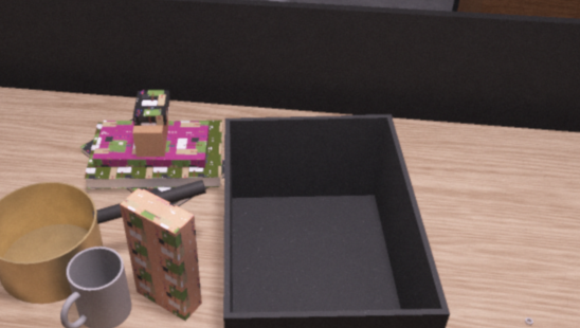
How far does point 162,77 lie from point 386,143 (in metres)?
0.56

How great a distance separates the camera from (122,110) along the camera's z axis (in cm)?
133.7

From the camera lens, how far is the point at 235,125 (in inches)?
41.29

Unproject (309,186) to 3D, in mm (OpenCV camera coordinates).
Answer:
(33, 39, 1146)

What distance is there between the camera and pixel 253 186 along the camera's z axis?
1.14 meters

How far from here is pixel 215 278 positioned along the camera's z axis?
40.15 inches

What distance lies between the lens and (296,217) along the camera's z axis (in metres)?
1.12

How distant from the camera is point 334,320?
77.6 centimetres

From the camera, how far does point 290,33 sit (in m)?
1.31

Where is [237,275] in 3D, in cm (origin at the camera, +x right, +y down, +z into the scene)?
(-8.0, 17.2, 102.3)

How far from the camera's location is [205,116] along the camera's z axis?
4.359 feet

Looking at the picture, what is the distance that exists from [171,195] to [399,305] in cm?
37.3

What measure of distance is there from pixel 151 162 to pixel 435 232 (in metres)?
0.49

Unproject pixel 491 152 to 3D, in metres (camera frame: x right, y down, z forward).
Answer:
(0.370, -0.020, 1.271)

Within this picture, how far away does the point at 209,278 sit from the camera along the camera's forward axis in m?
1.02
